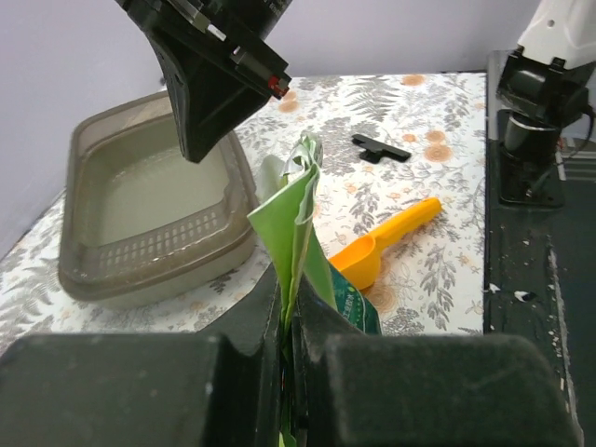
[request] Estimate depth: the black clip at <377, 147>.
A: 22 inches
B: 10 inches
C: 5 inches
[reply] A
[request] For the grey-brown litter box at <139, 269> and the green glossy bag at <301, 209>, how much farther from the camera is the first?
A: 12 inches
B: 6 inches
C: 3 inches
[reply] A
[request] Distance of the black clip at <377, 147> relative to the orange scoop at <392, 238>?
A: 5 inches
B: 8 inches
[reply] B
